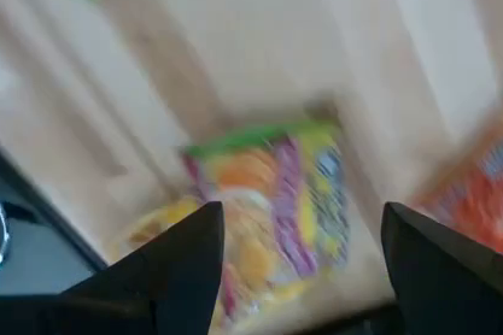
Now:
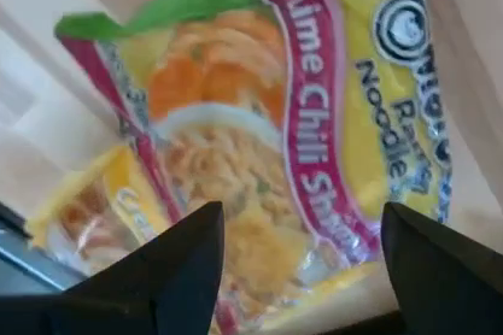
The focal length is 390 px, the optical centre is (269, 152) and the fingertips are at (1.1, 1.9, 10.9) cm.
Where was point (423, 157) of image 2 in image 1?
[334, 219]
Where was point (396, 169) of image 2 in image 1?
[320, 223]
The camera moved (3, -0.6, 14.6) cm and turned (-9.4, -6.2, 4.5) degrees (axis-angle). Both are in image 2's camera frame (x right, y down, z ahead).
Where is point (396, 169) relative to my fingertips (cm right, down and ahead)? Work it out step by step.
In image 1: (320, 223)
Lens distortion: small, but there's too little parallax to triangulate reliably
Estimated depth ≈ 13.6 cm
Right of the camera = (x - centre x) * depth / focal length = (396 - 269) * 13.6 / 390 = 4.4 cm
Down from the camera = (y - centre y) * depth / focal length = (169 - 152) * 13.6 / 390 = 0.6 cm
Offset = (right, down, depth) - fingertips = (4.4, 0.6, 13.6) - (1.1, 1.9, 10.9) = (3.3, -1.3, 2.7) cm
Between the fingers? no
